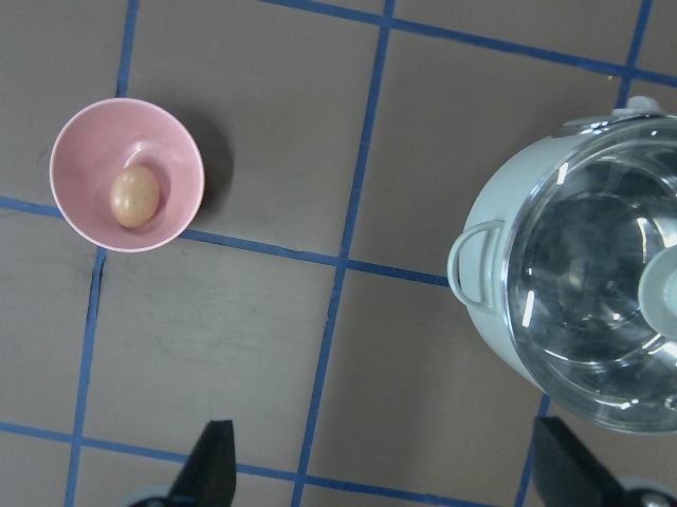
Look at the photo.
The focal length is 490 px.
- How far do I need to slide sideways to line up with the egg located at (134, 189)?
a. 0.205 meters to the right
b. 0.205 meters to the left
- b.
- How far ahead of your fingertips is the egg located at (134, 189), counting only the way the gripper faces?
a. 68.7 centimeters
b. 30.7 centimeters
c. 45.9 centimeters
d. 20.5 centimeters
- b.
